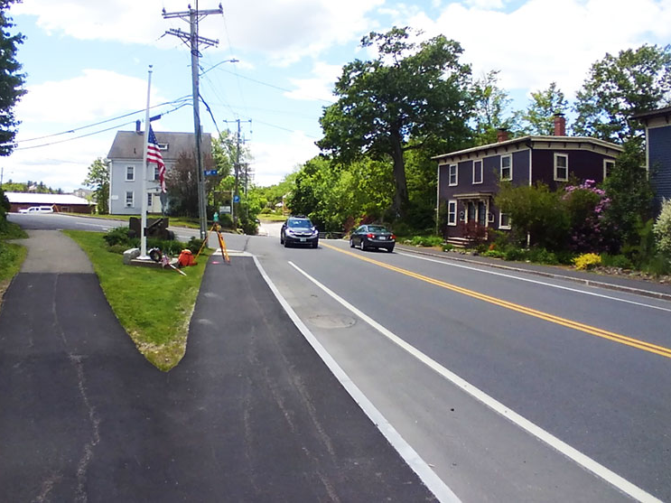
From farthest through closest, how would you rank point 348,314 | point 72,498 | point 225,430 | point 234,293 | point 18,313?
point 234,293, point 348,314, point 18,313, point 225,430, point 72,498

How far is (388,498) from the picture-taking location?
3.84 m

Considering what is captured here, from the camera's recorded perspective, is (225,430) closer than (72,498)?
No

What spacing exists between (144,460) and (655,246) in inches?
735

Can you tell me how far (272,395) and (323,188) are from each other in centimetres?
6624

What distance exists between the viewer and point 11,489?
391cm

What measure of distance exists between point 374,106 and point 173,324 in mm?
36079

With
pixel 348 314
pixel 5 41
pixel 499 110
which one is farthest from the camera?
pixel 499 110

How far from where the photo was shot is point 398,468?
4.31m

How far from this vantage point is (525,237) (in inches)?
988

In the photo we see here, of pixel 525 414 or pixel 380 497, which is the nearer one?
pixel 380 497

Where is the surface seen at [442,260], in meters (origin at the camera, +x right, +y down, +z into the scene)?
(5.05, 0.42, 24.97)

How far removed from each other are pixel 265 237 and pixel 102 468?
37.7 meters

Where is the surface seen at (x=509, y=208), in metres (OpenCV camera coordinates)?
(7.66, -1.91, 23.35)

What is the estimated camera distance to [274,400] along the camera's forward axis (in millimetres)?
5860

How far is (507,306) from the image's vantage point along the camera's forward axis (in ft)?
38.0

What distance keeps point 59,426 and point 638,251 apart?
20.1 m

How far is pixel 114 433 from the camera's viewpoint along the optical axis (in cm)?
487

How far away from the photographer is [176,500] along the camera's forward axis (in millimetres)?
3808

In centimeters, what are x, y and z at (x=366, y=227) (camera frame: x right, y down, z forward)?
(178, -141, 3082)

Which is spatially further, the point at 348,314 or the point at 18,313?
the point at 348,314

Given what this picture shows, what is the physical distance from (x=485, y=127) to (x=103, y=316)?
48.6 m

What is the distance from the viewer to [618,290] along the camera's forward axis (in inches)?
603
